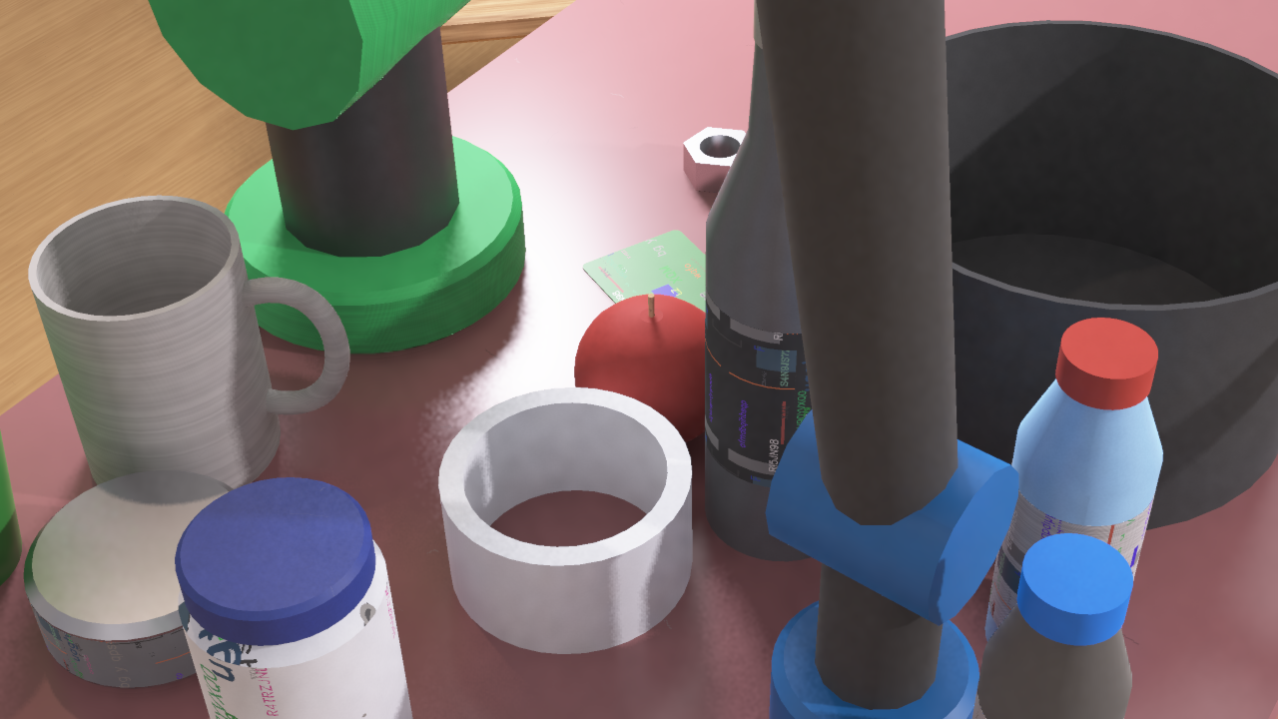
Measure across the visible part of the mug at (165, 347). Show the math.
Actual size: about 10.4 cm
Edges: (62, 381), (322, 296)
Apparent size = sqrt((322 - 62)^2 + (381 - 296)^2) = 274 px
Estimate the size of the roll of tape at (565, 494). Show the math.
Actual size: about 10.4 cm
Edges: (565, 387), (565, 653)
Apparent size = 653 - 387 = 266 px
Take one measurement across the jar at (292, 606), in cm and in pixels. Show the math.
Actual size: about 6.2 cm
Edges: (183, 626), (389, 590)
Apparent size = sqrt((389 - 183)^2 + (626 - 590)^2) = 209 px
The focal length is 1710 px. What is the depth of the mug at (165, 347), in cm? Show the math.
Distance = focal length * actual size / apparent size = 1710 * 10.4 / 274 = 64.9 cm
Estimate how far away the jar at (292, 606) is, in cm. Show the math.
Distance = focal length * actual size / apparent size = 1710 * 6.2 / 209 = 50.7 cm
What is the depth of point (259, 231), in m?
0.775
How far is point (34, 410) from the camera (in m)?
0.738
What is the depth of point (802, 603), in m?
0.646
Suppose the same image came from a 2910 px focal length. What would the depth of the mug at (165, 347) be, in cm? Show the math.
Distance = focal length * actual size / apparent size = 2910 * 10.4 / 274 = 110.5 cm
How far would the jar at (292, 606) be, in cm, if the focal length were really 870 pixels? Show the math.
Distance = focal length * actual size / apparent size = 870 * 6.2 / 209 = 25.8 cm
